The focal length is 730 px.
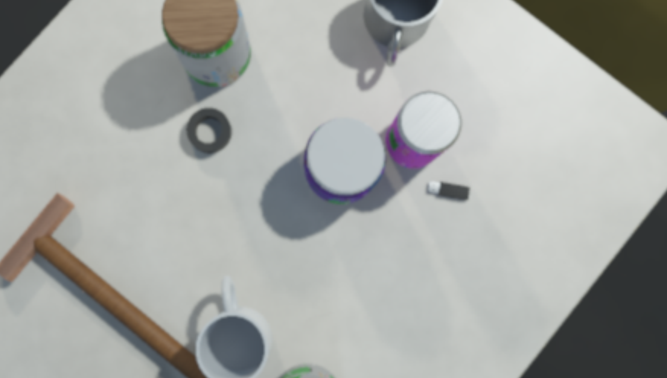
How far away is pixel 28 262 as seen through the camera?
0.823 metres

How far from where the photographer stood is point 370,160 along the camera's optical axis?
76.3 cm

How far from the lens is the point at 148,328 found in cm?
81.1

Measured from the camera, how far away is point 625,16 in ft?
3.342

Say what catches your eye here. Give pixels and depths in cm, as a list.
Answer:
- can [424, 130]: 74.6 cm
- mug [233, 342]: 83.3 cm

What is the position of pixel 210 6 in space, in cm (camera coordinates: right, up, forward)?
(-12.4, 18.5, 72.4)

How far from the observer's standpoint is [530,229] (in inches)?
33.99

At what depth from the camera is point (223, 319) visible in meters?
0.835

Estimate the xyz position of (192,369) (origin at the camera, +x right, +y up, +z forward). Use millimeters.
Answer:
(-156, -199, 807)

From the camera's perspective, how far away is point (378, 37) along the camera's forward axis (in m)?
0.863

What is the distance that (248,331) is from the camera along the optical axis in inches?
32.87
